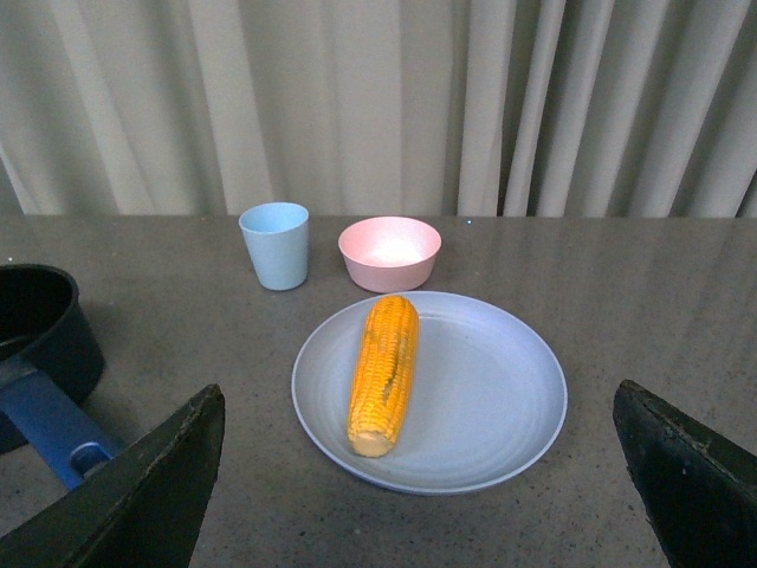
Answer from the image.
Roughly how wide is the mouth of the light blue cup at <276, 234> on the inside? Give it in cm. approximately 7.3cm
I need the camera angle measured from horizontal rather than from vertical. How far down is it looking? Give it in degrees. approximately 33 deg
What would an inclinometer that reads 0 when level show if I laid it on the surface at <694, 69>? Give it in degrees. approximately 87 deg
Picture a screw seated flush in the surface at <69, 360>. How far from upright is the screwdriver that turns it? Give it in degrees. approximately 87 deg
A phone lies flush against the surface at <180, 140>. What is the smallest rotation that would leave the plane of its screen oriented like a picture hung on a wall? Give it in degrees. approximately 3 deg
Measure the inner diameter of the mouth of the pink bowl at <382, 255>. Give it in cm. approximately 11.2cm
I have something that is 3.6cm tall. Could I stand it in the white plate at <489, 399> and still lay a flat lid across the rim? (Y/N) N
